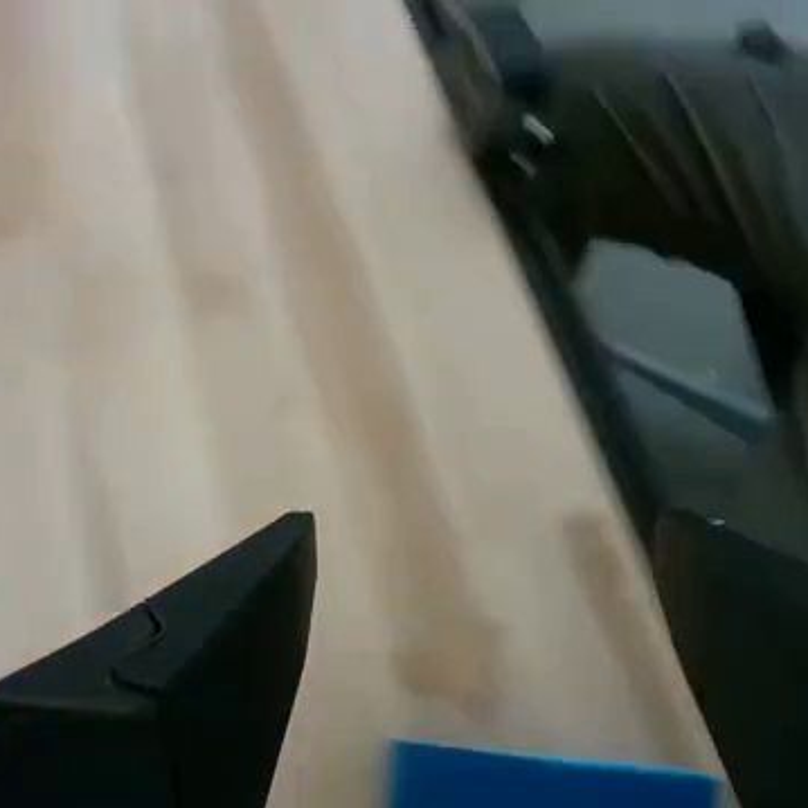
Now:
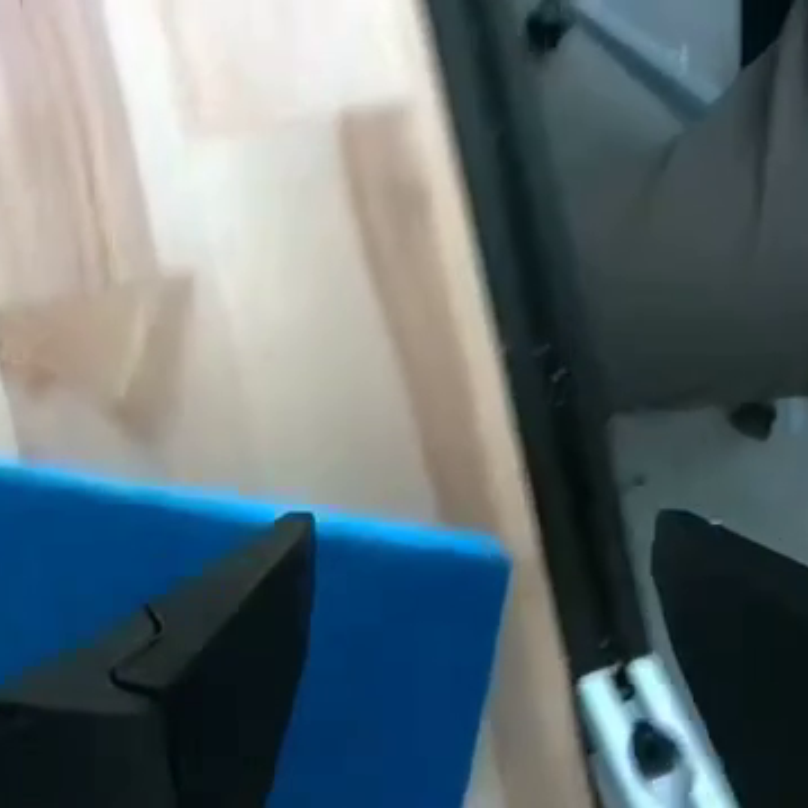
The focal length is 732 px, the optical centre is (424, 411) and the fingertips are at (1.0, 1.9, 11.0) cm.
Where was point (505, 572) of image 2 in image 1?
[708, 787]
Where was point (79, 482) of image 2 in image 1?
[462, 747]
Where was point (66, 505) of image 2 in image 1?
[460, 763]
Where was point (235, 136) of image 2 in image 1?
[511, 543]
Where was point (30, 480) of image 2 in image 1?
[437, 745]
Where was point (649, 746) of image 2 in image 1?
out of view
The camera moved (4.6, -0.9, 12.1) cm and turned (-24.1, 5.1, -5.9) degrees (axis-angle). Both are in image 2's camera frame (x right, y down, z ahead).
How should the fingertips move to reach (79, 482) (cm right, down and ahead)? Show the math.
In image 1: (462, 747)
Lens distortion: small
Corrected for the turn = (462, 747) rotated by (24.1, -5.1, 5.9) degrees = (379, 417)
Disparity in x = 379 - 79 = 300 px
Pixels from centre = 379 - 424 = -45 px
Depth = (focal length * move right - pixels from centre * move ahead) / disparity = (732 * 4.6 - (-45) * 12.1) / 300 = (3367.2 - (-544.5)) / 300 = 3911.7 / 300 = 13.0 cm
Right of the camera = (x - centre x) * depth / focal length = (79 - 424) * 13.0 / 732 = -6.1 cm
Down from the camera = (y - centre y) * depth / focal length = (482 - 411) * 13.0 / 732 = 1.3 cm
From the fingertips = (right, down, depth) - fingertips = (-6.1, 1.3, 13.0) - (1.0, 1.9, 11.0) = (-7.1, -0.6, 2.0) cm
Would closing now pinch that exact spot? no
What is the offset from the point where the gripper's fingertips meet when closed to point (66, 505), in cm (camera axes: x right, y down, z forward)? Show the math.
In image 1: (460, 763)
Lens distortion: small
Corrected for the turn = (460, 763) rotated by (24.1, -5.1, 5.9) degrees = (376, 430)
Disparity in x = 376 - 66 = 310 px
Pixels from centre = 376 - 424 = -48 px
Depth = (focal length * move right - pixels from centre * move ahead) / disparity = (732 * 4.6 - (-48) * 12.1) / 310 = (3367.2 - (-580.8)) / 310 = 3948 / 310 = 12.7 cm
Right of the camera = (x - centre x) * depth / focal length = (66 - 424) * 12.7 / 732 = -6.2 cm
Down from the camera = (y - centre y) * depth / focal length = (505 - 411) * 12.7 / 732 = 1.6 cm
From the fingertips = (right, down, depth) - fingertips = (-6.2, 1.6, 12.7) - (1.0, 1.9, 11.0) = (-7.2, -0.3, 1.7) cm
Would closing now pinch that exact spot? no
